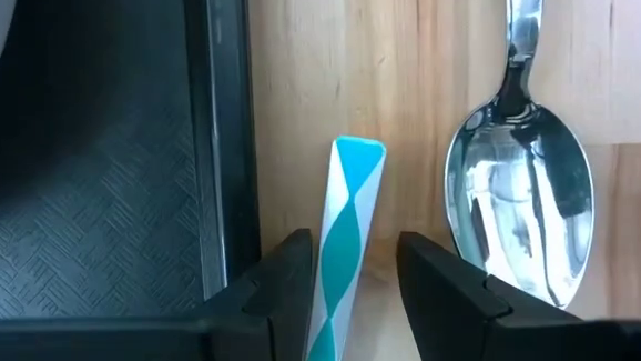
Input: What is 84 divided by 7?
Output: It is 12.
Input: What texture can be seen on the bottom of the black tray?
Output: A woven, basket-like texture
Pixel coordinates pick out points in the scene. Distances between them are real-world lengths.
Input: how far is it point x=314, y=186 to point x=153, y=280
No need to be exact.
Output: 2 inches
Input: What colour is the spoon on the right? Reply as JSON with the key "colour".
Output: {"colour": "silver"}
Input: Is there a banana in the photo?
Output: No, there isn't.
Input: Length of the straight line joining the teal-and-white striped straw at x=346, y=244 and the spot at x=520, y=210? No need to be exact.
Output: 2 inches
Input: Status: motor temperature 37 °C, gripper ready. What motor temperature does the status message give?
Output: 37 °C
